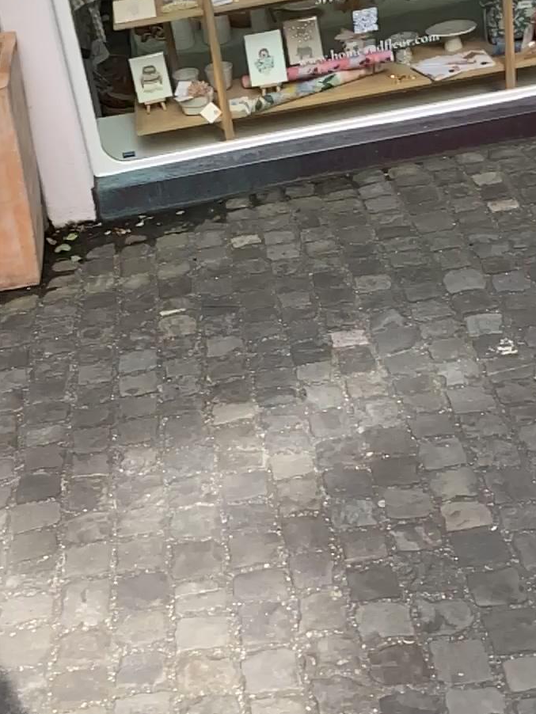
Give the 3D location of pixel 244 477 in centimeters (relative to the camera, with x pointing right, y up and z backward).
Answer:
(-5, -24, -256)

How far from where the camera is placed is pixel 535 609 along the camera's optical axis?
2.17 meters

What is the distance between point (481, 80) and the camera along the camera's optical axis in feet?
13.2

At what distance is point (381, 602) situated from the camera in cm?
221

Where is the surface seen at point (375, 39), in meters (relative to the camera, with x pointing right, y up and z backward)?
(0.37, 1.08, -4.23)

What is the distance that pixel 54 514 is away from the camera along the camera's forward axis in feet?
8.33

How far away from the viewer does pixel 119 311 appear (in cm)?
329

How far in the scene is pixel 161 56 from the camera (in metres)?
4.14

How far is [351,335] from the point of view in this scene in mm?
3021

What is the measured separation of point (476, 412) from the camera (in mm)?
2691

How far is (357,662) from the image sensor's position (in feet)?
6.84

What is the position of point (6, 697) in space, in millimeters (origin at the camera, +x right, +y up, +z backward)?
(-425, -552, -2092)
